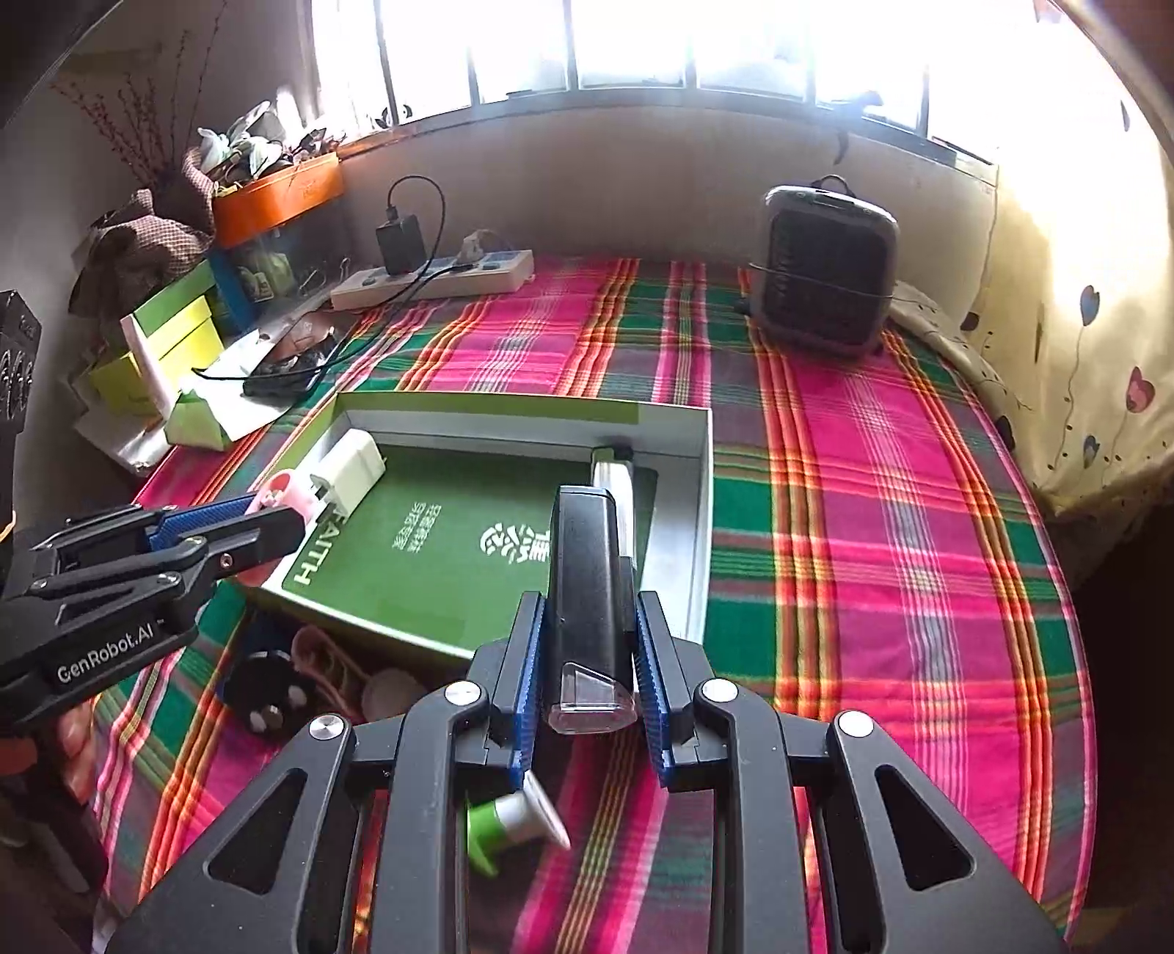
**Question:** Which of the black disc or the pink clip survives longer if the picture is cropped upward from its bottom?
**Answer:** the pink clip

**Question:** For the pink clip to be kept by the crop, which half of the frame should be trimmed off, right or left?
**Answer:** right

**Question:** Suppose a straight sweep across the picture passes the white charger plug and then the long black block at (588, 580). Does it end on the right or left side?
**Answer:** right

**Question:** Suppose we store range-from-camera for the round white cap at (393, 693) and the white charger plug. Which gets the minimum of the two ranges, the round white cap at (393, 693) or the white charger plug?
**Answer:** the round white cap

**Question:** If the image is rotated 180 degrees, which side of the pink clip does the long black block at (588, 580) end up on: right or left?
**Answer:** left

**Question:** Suppose a depth sensor read the black disc as exactly as far away as the white charger plug, and the reading for the white charger plug was accurate. Was the reading for the black disc too high or too low?
**Answer:** too high

